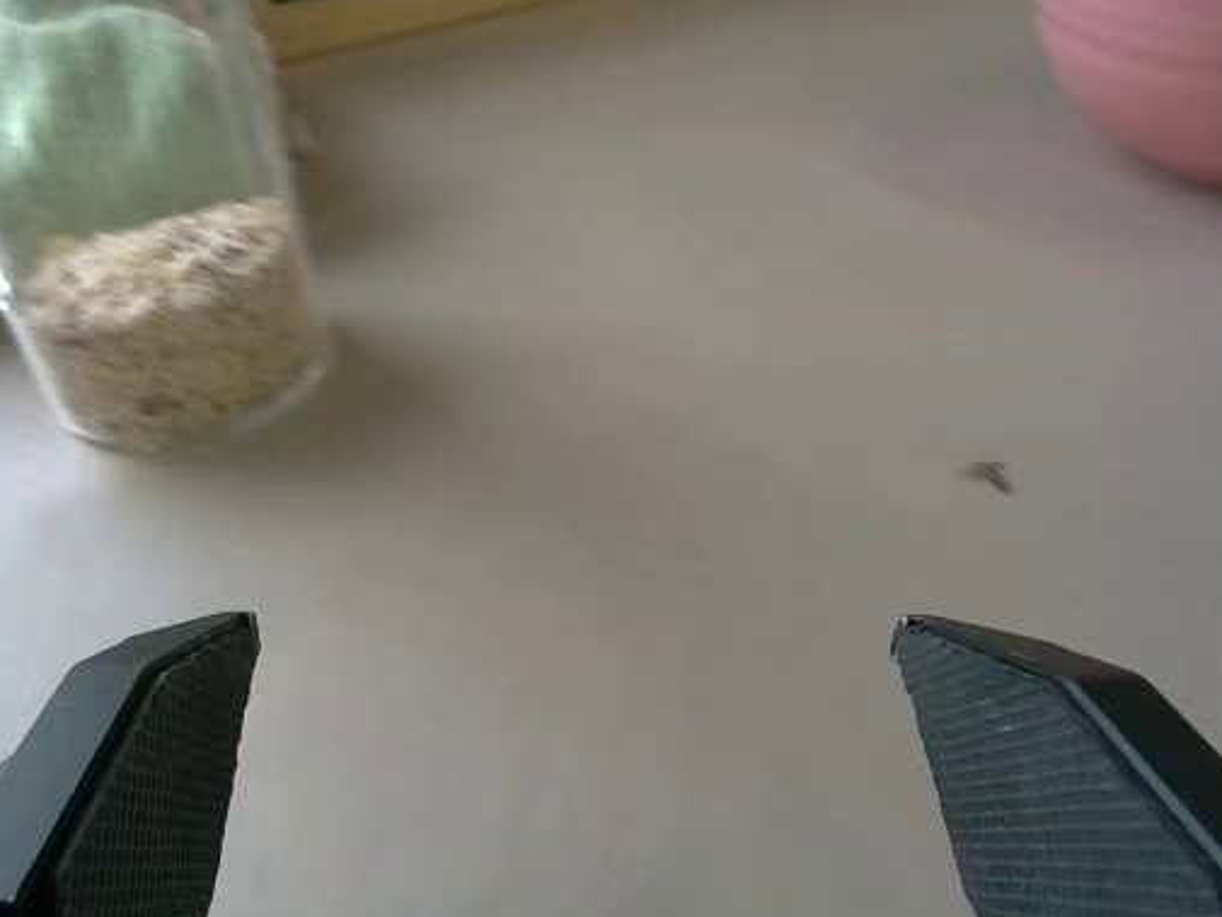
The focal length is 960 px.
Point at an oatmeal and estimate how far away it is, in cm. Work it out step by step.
Position in the image: (170, 315)
Endpoints: (46, 362), (301, 285)
Size in pixels = sqrt((301 - 46)^2 + (362 - 285)^2) = 266 px
Actual size: about 5.4 cm
Distance from the camera = focal length * actual size / size in pixels = 960 * 5.4 / 266 = 19.5 cm
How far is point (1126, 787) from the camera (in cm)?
6.7
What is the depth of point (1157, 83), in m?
0.197
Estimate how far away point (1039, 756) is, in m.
0.078
